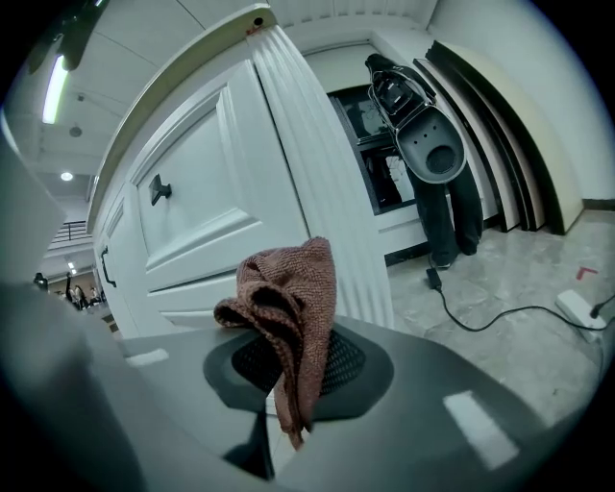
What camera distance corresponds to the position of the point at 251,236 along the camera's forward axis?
0.115 meters

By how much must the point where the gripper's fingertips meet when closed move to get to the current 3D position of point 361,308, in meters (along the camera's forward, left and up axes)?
(0.004, -0.052, -0.004)

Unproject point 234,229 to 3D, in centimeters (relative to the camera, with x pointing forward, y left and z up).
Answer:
(11.7, 6.2, 1.0)

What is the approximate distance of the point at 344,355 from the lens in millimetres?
68

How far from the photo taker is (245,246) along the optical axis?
0.117 meters

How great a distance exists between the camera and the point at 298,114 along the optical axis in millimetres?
97

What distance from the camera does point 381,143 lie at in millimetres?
1086

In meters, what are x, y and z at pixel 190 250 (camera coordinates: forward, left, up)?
(0.130, 0.124, -0.010)

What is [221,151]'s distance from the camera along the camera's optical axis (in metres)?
0.113

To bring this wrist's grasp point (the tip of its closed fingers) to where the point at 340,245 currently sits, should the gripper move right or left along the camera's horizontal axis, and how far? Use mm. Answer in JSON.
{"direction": "right", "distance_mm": 32}

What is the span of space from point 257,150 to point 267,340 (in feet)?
0.461

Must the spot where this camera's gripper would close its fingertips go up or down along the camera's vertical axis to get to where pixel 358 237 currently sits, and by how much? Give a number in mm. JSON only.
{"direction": "up", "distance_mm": 55}

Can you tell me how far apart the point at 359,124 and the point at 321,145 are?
1530 millimetres

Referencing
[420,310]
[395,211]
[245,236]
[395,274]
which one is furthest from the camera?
[395,211]

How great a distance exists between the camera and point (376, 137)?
108.2 centimetres

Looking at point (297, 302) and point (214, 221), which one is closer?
point (297, 302)

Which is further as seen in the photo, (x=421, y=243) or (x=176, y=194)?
(x=421, y=243)

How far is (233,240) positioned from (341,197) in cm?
9.6

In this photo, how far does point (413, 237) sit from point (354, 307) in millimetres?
1121

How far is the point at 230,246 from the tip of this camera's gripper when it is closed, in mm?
79

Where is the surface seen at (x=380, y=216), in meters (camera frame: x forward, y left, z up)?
(1.074, -0.579, 0.192)

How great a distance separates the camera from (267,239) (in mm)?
113

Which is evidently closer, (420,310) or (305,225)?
(305,225)

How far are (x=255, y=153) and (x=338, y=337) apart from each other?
0.148 meters

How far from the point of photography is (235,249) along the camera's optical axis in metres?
0.119

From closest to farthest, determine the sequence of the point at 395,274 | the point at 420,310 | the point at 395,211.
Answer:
the point at 420,310 → the point at 395,274 → the point at 395,211

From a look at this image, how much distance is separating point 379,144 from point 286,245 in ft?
4.842
